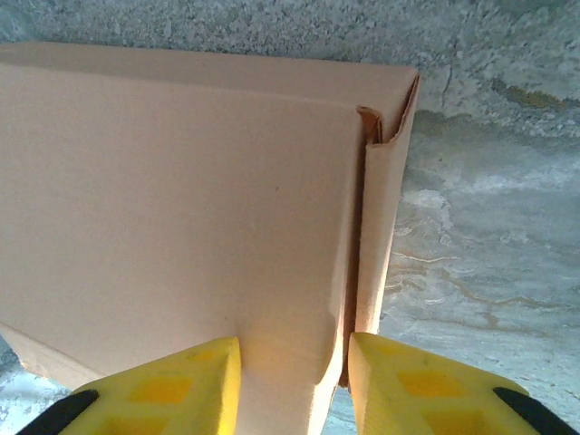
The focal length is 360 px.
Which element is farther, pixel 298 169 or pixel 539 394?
pixel 539 394

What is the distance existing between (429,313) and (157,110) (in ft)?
0.417

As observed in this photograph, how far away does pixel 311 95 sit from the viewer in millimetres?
65

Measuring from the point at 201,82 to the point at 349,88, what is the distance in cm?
3.1

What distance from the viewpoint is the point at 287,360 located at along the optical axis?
0.290 ft

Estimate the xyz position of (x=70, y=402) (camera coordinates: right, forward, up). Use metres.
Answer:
(-0.039, 0.061, -0.032)

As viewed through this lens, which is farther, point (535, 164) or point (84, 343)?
point (84, 343)

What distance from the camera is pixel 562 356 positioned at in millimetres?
130

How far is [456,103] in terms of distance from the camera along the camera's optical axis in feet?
0.308

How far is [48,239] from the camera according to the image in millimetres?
114

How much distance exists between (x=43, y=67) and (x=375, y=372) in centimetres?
10.8

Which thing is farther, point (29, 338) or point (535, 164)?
point (29, 338)

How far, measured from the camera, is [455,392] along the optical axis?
6.5cm

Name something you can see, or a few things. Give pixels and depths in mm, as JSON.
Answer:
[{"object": "box", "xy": [181, 199], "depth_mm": 83}]

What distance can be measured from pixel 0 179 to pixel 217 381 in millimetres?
101

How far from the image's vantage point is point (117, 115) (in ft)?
0.271

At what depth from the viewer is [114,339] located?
0.392 feet

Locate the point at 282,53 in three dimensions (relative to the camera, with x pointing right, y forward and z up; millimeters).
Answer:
(-3, 106, 49)
